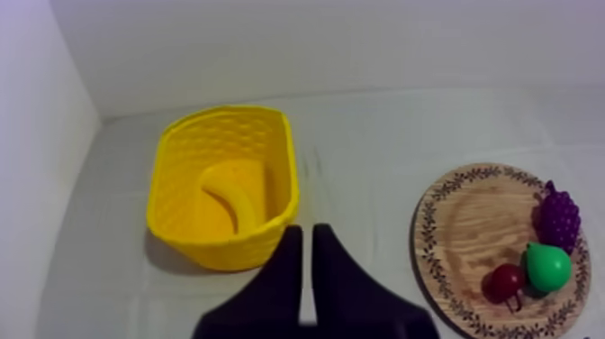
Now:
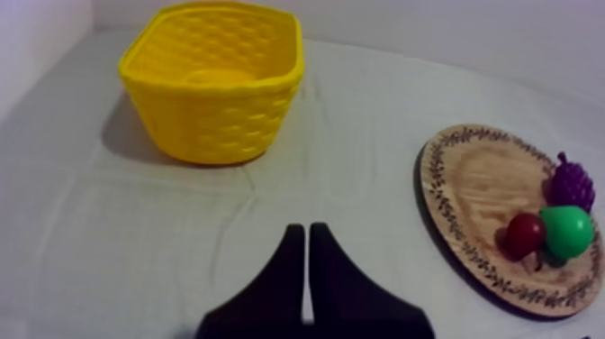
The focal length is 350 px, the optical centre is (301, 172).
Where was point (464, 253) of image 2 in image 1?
[451, 310]
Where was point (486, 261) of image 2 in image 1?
[471, 312]
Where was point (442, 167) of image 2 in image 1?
[434, 226]
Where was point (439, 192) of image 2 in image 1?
[431, 255]
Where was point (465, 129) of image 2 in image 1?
[457, 175]
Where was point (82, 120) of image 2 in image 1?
[123, 237]
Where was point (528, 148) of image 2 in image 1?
[519, 176]
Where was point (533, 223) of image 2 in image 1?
[512, 274]
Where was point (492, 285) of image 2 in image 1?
[474, 333]
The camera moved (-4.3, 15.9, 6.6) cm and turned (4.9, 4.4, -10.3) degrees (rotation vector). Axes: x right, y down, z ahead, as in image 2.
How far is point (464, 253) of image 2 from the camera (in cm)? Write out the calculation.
In image 1: (451, 310)
Lens distortion: too large to triangulate
Estimated depth ≈ 33.0 cm
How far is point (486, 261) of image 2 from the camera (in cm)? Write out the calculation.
In image 1: (471, 312)
Lens distortion: too large to triangulate
Estimated depth ≈ 32.7 cm
